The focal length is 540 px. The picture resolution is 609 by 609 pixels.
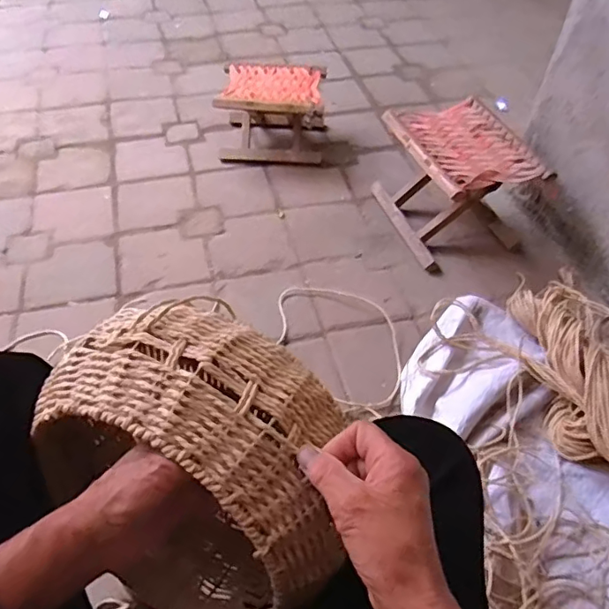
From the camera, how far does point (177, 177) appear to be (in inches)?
58.16

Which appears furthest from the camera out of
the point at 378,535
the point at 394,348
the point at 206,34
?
the point at 206,34

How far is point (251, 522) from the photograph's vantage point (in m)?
0.364

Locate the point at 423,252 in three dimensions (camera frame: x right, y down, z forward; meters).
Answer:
(0.284, -0.124, 1.284)

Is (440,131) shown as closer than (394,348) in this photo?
No

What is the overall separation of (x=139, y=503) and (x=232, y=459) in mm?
66

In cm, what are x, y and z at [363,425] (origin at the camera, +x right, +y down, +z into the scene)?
(4.0, 8.3, 36.8)

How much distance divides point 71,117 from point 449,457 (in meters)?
1.595

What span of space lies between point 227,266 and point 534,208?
2.714 feet

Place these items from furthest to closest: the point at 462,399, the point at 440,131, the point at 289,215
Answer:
the point at 289,215
the point at 440,131
the point at 462,399

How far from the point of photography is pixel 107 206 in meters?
1.373

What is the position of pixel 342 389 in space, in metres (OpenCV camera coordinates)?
(0.074, 0.165, 1.037)

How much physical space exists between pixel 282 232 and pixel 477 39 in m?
1.381

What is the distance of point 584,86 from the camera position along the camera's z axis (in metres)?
1.180

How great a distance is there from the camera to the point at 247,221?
137.1 cm

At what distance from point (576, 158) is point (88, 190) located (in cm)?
122.6

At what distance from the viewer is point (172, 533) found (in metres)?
0.604

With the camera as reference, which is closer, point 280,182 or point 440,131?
point 440,131

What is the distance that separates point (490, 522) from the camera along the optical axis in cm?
84.0

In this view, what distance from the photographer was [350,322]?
3.767 ft

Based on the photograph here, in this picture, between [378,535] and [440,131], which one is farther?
[440,131]

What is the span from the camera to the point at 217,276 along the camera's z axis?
121.5 centimetres

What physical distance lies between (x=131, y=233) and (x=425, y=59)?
1342mm
